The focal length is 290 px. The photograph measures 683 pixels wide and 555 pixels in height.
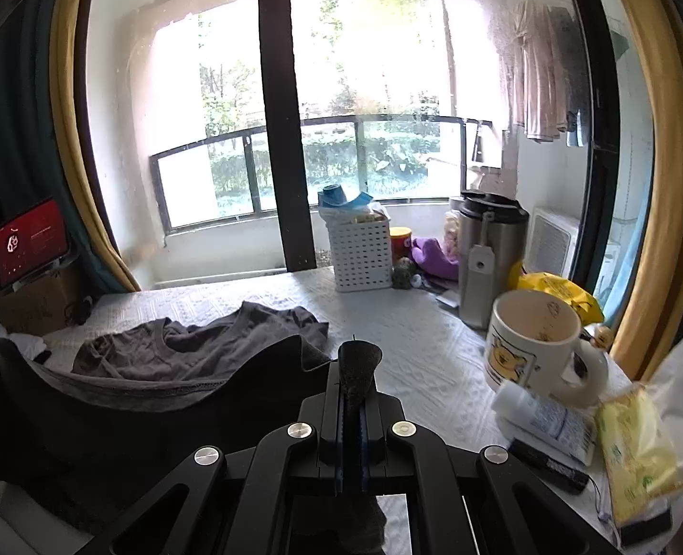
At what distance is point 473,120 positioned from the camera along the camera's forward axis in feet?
5.749

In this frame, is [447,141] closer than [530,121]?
No

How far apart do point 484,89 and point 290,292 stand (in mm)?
1991

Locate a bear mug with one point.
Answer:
(537,348)

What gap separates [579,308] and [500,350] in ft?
0.570

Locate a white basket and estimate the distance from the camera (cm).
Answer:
(360,257), 45.5 cm

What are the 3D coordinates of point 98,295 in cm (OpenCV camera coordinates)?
(-62.1, 3.1, 56.3)

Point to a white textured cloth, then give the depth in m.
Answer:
(437,352), 0.327 m

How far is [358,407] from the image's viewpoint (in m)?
0.092

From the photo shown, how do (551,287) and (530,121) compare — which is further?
(530,121)

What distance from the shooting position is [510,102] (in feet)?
3.822

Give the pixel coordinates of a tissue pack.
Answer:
[638,452]

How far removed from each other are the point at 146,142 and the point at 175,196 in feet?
1.571

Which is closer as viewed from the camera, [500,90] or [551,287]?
[551,287]

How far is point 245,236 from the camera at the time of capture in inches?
75.36

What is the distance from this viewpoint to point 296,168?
1.774ft

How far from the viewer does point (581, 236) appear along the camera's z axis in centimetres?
63.3

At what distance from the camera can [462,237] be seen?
31.7cm

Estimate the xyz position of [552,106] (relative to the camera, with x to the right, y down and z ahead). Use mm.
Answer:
(871, -745, 845)

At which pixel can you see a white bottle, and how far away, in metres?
(547, 416), 0.189 metres

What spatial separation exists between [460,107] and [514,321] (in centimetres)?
200.8

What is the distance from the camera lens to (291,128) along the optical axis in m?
0.499
